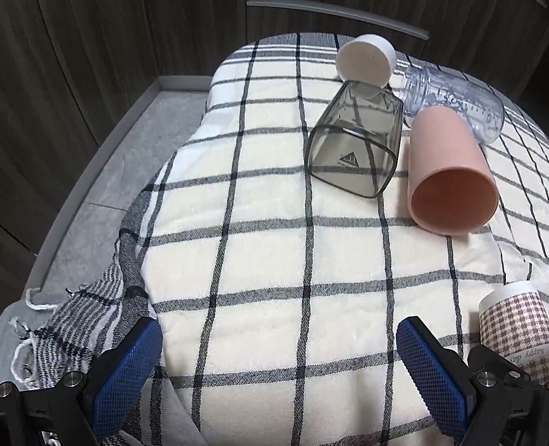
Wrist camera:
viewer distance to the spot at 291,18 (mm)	747
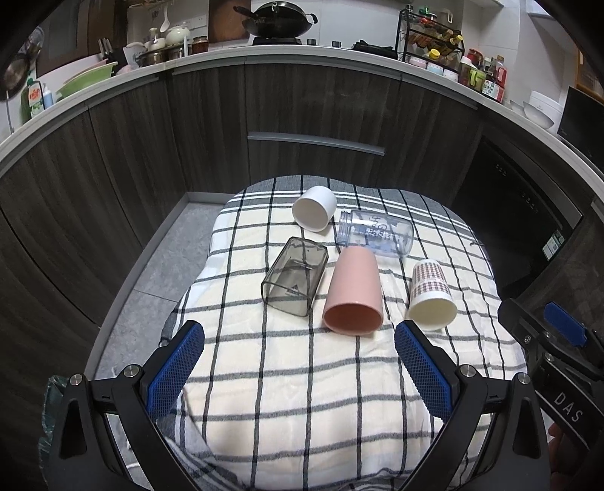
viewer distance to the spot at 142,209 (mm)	810
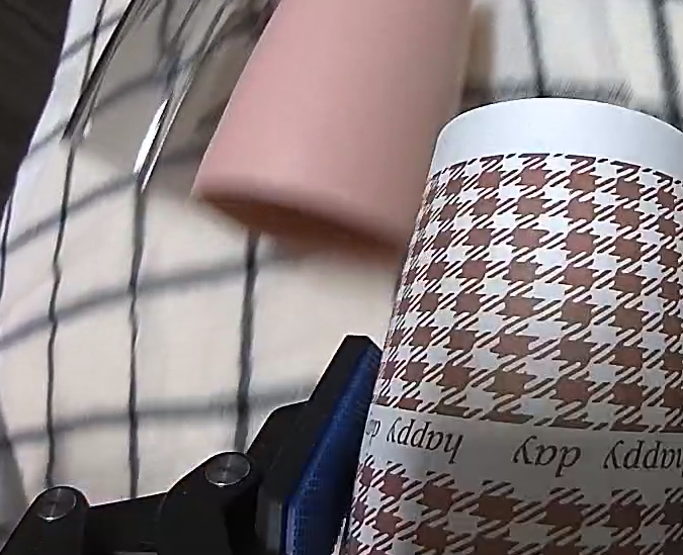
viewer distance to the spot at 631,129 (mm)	86
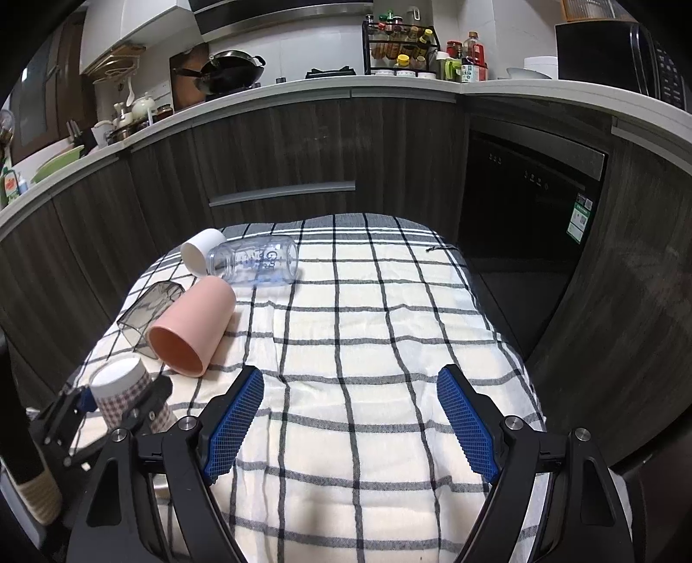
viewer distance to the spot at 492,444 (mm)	65
